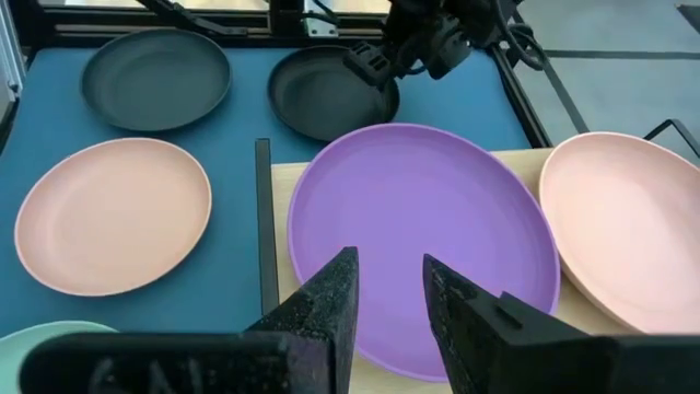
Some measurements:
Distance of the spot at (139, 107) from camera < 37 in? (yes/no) yes
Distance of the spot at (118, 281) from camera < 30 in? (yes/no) yes
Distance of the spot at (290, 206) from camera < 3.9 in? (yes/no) no
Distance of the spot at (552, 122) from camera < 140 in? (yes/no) yes
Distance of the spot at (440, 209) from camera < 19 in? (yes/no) yes
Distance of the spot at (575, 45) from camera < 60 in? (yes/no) no
